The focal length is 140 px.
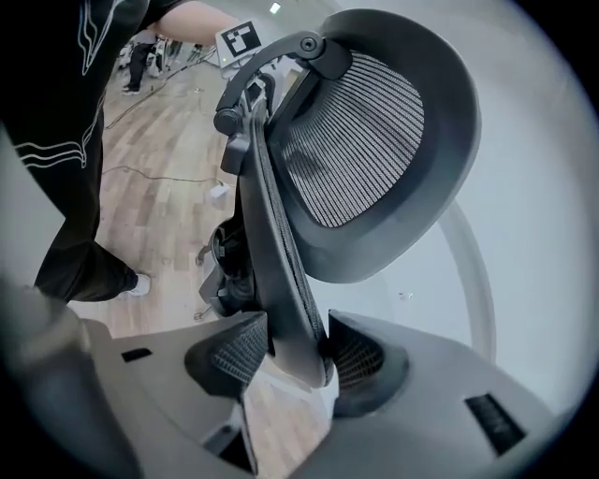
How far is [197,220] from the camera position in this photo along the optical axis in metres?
0.964

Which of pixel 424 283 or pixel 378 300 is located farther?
pixel 378 300

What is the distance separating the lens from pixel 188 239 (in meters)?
0.862

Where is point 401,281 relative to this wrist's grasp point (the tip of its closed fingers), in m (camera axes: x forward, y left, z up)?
(0.842, -0.801, -0.279)

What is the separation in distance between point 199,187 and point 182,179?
0.555 feet

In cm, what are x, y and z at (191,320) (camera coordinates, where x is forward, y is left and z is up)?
(68.8, 68.5, -51.5)

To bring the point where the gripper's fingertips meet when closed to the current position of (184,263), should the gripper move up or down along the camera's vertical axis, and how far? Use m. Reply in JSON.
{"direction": "down", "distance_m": 0.114}

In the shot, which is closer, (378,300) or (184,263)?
(184,263)

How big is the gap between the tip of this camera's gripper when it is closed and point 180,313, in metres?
1.002

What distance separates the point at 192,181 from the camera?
1028 millimetres

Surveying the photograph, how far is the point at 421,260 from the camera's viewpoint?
32.35 inches

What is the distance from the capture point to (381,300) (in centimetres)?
106.4

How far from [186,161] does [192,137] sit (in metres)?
0.439

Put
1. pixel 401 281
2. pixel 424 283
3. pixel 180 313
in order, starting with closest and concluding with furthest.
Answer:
pixel 180 313, pixel 424 283, pixel 401 281

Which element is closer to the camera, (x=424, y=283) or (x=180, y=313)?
(x=180, y=313)

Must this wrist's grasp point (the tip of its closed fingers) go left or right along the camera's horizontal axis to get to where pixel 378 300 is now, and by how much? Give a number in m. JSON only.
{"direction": "right", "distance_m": 0.694}

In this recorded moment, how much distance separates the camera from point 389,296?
101.1 cm

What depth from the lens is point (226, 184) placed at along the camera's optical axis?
51.38 inches

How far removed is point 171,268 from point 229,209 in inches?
27.91

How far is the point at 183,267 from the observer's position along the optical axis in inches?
31.20

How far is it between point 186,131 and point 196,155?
0.460 metres

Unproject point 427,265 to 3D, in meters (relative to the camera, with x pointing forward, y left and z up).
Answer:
(0.784, -0.892, -0.184)

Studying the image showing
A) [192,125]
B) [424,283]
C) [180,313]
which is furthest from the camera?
[192,125]

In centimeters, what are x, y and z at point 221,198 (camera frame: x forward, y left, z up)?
(119.5, 73.4, 37.6)

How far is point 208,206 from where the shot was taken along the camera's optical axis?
42.16 inches

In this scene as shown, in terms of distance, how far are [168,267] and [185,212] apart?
1.413 ft

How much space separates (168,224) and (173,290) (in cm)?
45.2
